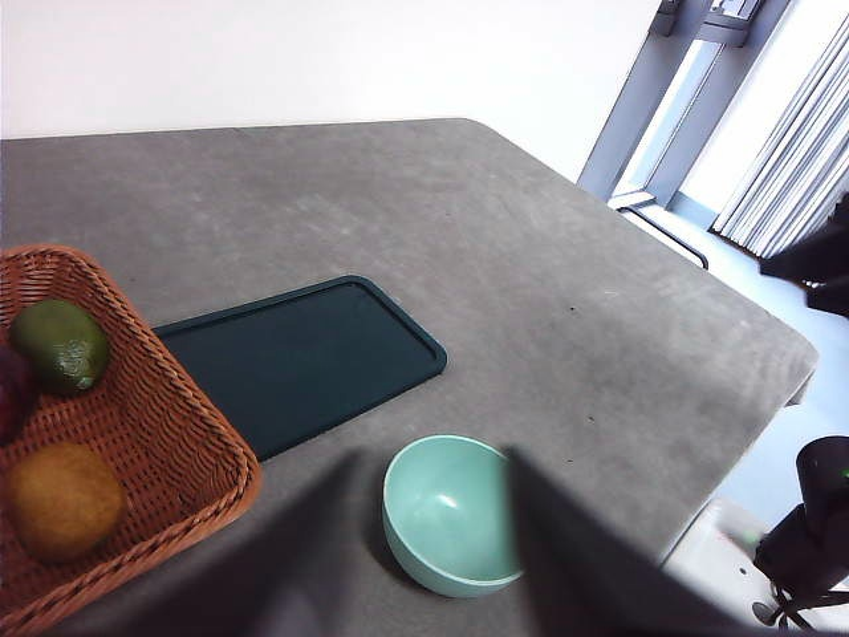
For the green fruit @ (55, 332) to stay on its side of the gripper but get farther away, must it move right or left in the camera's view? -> left
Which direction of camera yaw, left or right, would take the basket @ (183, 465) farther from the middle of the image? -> right
